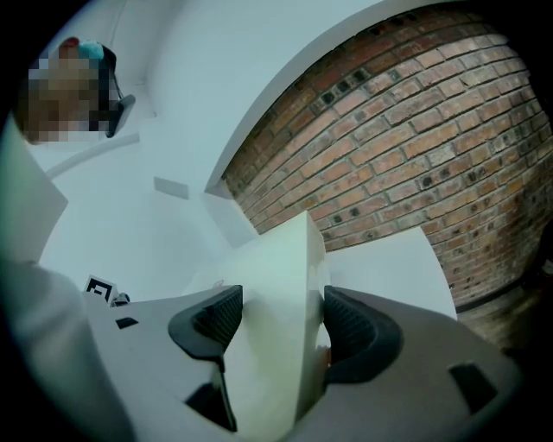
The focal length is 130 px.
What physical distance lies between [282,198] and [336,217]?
274 mm

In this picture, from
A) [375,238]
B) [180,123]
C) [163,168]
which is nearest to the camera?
[375,238]

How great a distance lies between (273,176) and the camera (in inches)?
24.41

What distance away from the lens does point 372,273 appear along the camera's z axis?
0.365 meters

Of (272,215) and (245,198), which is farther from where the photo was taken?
(245,198)

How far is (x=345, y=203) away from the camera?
1.626 feet

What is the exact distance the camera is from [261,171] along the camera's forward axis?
0.642m

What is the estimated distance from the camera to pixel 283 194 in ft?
2.091

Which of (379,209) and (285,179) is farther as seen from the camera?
(285,179)

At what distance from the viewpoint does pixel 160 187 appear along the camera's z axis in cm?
65.3

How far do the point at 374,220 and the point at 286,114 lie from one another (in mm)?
565

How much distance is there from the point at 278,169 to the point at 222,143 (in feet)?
0.912

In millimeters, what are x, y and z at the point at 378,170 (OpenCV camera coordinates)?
(357, -181, 374)

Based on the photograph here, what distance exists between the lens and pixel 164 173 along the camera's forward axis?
626mm

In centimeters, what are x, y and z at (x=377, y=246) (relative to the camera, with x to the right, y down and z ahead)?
(40.3, 10.1, 44.8)

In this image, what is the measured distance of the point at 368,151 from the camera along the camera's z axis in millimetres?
365

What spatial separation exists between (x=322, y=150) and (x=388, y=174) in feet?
0.845

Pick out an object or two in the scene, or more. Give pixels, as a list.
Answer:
- red brick wall (416,129)
